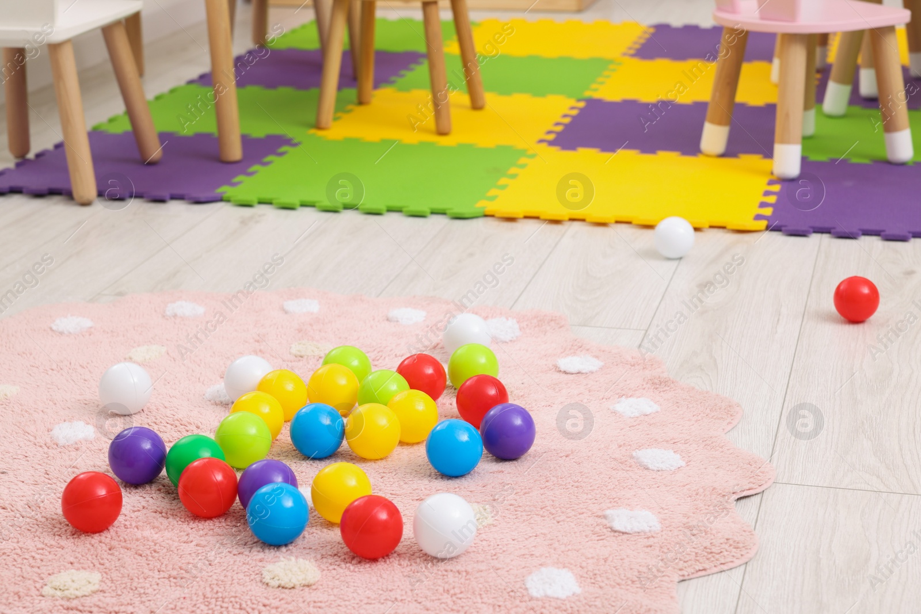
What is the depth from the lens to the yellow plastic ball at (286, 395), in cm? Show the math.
Edges: (268, 373), (300, 408)
Physical span across the line of sight ≈ 5.6 cm
Span in the image = √((300 - 268)² + (408 - 373)²) = 47 px
Focal length ≈ 2040 px
Distance = focal length · physical span / span in the image = 2040 · 5.6 / 47 = 243.1 cm
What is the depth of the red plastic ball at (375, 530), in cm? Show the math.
Edges: (371, 494), (371, 559)
Physical span across the line of sight ≈ 6.8 cm
Span in the image = 559 - 494 = 65 px
Distance = focal length · physical span / span in the image = 2040 · 6.8 / 65 = 213.4 cm
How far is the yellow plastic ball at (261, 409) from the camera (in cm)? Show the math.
Edges: (234, 402), (280, 431)
Physical span across the line of sight ≈ 6.3 cm
Span in the image = √((280 - 234)² + (431 - 402)²) = 54 px
Distance = focal length · physical span / span in the image = 2040 · 6.3 / 54 = 238.0 cm
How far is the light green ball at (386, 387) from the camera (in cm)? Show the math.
Edges: (358, 388), (409, 387)
Physical span across the line of sight ≈ 5.9 cm
Span in the image = √((409 - 358)² + (388 - 387)²) = 51 px
Distance = focal length · physical span / span in the image = 2040 · 5.9 / 51 = 236.0 cm
